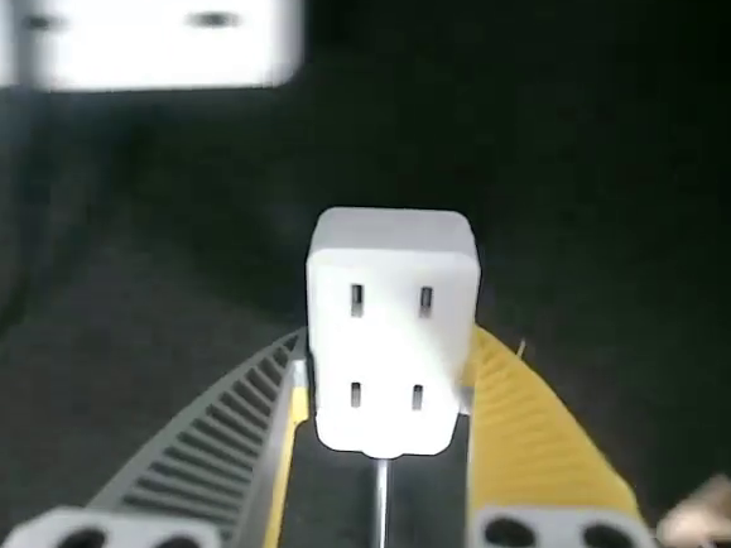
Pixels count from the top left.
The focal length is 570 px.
Q: Please estimate how far the spot at pixel (558, 450) lies from the white outlet block at pixel (393, 304). (Unit: millimeters)
A: 37
Q: Quick one: depth of the white outlet block at pixel (393, 304)? (Unit: millimeters)
A: 107
Q: In terms of distance from the camera, does the spot at pixel (558, 450) exceed the spot at pixel (422, 488)?
A: No.
Q: what depth is the spot at pixel (320, 86) at
(Unit: millimeters)
A: 103
Q: Estimate the true distance between the spot at pixel (422, 488) and the spot at pixel (65, 457). (Unit: millimeters)
A: 95
